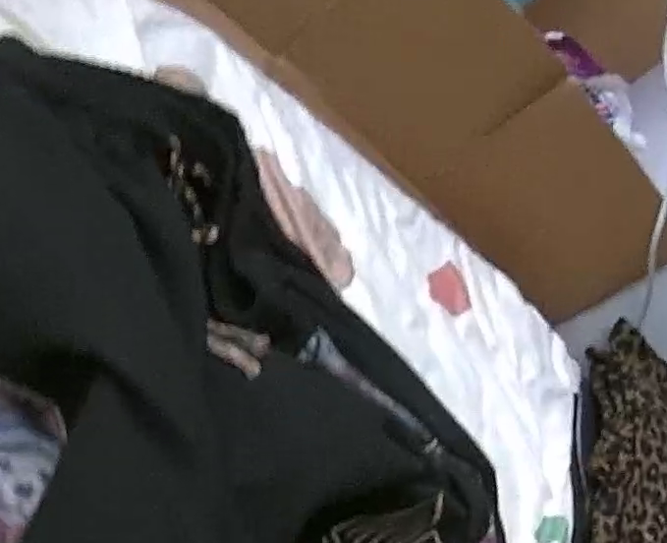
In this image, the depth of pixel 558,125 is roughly 0.76 m.
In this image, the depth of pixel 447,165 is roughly 0.82 m.
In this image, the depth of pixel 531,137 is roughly 0.77 m.
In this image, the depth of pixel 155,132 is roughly 0.43 m.
